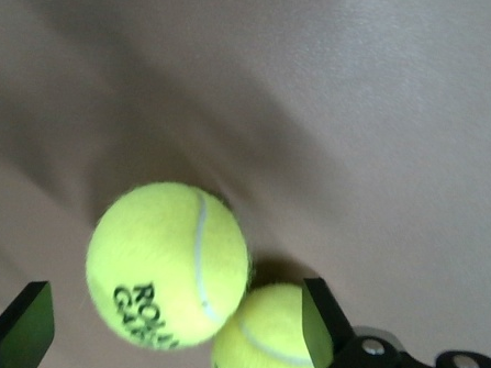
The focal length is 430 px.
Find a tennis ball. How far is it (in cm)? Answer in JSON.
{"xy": [169, 266], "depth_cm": 14.6}
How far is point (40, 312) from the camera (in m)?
0.14
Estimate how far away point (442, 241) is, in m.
0.20
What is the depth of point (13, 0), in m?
0.18
